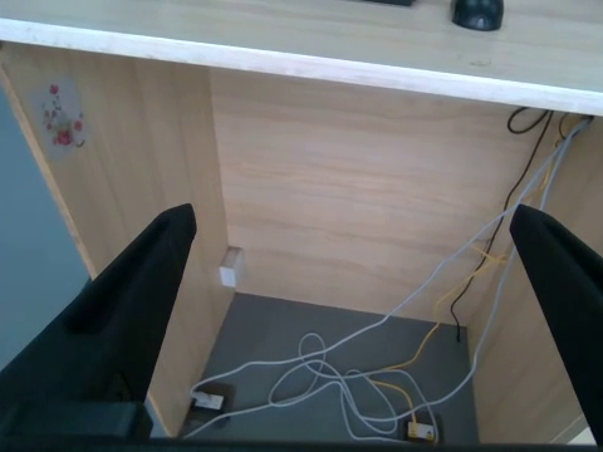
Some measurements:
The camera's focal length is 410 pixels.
Tell me which of point [557, 193] and point [545, 50] is more distant from the lens. Use a full sentence. Between point [557, 193] and point [545, 50], the object deeper in the scene is point [557, 193].
How far from point [293, 180] is point [367, 215]? (in mm) Use a full sentence. distance from point [367, 215] to point [293, 180] is roughly 219 millimetres
So how far away from us is point [367, 215] in this picture? (in mm) Use a full sentence. The camera sees point [367, 215] at a depth of 1109 millimetres.
From where the camera sits, does point [299, 24] lie nearer than point [293, 180]? Yes.
Checking: how far is point [511, 386] from my camera right now? (in mm) Use a full sentence. Looking through the camera, point [511, 386] is about 957 millimetres away.
From where this photo was taken, how far away is point [293, 151]? (in mm) Use a full sentence. Along the camera's viewing axis, point [293, 151] is 1016 millimetres out.
